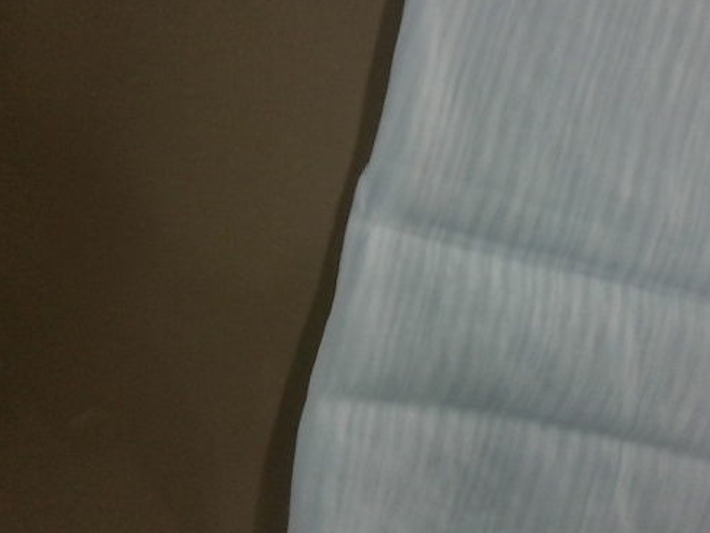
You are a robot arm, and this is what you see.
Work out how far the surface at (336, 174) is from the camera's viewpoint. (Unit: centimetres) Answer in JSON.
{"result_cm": 17.3}
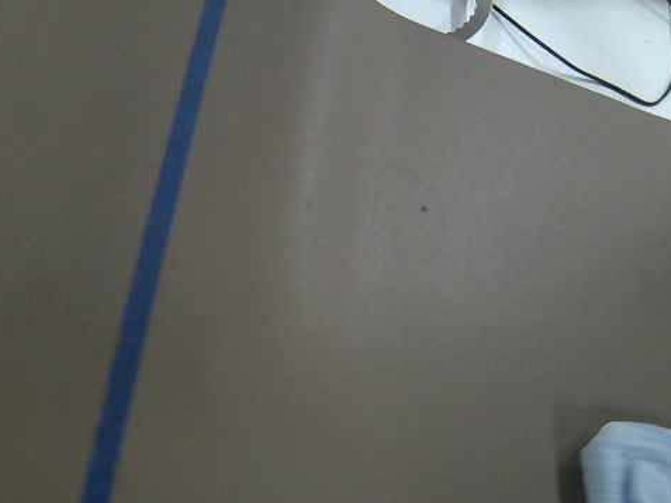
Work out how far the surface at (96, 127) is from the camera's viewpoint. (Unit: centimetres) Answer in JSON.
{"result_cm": 28.9}
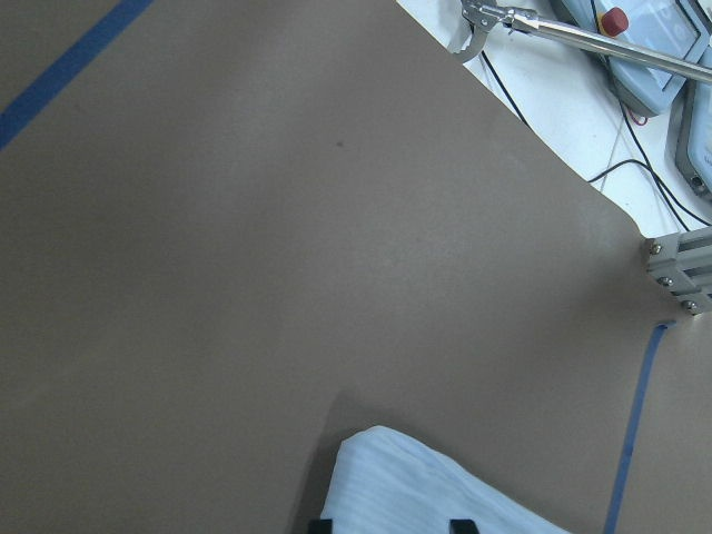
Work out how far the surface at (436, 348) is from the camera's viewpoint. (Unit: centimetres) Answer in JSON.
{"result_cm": 29.2}
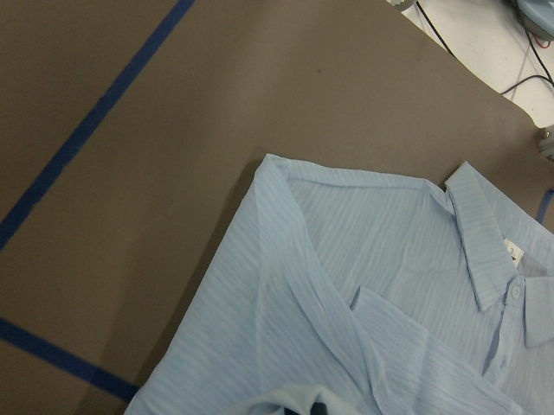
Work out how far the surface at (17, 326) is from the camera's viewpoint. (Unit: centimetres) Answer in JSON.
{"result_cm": 23.9}
